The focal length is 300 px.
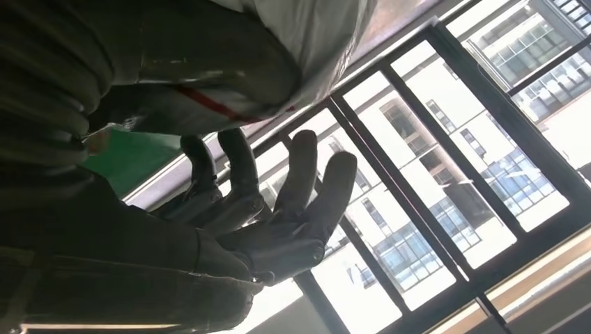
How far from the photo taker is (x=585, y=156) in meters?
2.50

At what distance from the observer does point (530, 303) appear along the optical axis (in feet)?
7.95

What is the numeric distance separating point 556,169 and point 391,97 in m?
1.46

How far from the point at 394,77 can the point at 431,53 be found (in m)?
0.39

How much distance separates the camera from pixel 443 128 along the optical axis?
268.9 cm

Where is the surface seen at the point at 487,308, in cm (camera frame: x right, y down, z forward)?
(160.1, 114.7, 246.6)

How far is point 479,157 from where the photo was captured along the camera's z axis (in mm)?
2612

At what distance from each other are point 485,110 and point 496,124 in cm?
15.8

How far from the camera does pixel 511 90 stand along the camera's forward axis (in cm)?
263.2

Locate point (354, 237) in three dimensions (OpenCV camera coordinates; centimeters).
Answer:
(55.5, 62.2, 278.8)

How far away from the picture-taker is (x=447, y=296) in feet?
8.29

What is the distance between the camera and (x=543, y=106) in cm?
261.6

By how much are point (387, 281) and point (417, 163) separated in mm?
1102

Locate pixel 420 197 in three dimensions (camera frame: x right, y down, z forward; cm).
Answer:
(113.0, 23.8, 268.7)

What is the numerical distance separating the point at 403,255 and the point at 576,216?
4.478ft

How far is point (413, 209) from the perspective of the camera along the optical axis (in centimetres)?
267.7

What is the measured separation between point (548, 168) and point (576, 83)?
2.722 ft

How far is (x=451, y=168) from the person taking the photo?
2654mm
